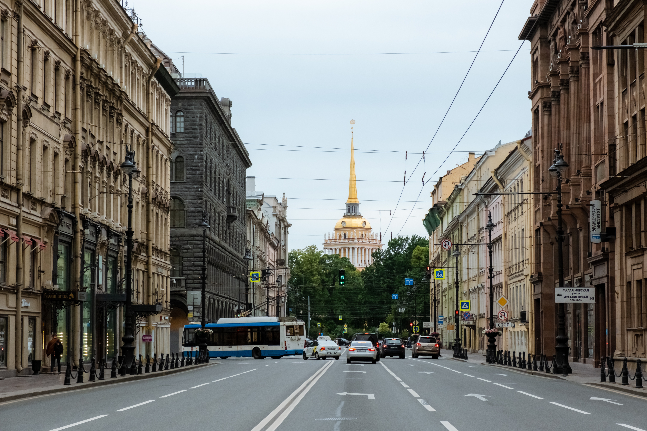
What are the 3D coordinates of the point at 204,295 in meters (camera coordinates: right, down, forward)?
(-6.72, 4.55, 52.38)

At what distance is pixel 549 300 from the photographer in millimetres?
53031

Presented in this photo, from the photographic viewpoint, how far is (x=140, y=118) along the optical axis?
178 feet

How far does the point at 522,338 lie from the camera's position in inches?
2453

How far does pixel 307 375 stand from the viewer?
3506 cm

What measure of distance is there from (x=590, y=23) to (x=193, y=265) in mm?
39863

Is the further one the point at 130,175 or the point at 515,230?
the point at 515,230

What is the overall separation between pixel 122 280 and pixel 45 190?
14154mm

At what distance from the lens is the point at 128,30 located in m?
50.2

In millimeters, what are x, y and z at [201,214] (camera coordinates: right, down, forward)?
(-9725, -119, 73750)

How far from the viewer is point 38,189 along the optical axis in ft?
118

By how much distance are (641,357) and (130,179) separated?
2021cm

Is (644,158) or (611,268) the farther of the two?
(611,268)

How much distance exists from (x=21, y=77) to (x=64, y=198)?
7292 millimetres

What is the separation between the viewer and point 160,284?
60.8 meters

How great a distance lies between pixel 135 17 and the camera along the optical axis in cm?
5491

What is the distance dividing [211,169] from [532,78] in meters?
32.3

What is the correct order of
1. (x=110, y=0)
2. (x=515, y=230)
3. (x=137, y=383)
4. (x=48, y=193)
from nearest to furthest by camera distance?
(x=137, y=383)
(x=48, y=193)
(x=110, y=0)
(x=515, y=230)

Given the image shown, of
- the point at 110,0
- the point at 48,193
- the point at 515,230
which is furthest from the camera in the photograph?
the point at 515,230

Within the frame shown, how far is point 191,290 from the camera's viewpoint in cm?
7281

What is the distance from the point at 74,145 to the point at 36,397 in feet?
65.2

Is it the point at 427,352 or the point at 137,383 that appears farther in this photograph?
the point at 427,352

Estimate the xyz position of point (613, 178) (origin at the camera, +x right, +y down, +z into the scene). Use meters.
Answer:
(11.53, -1.49, 36.81)
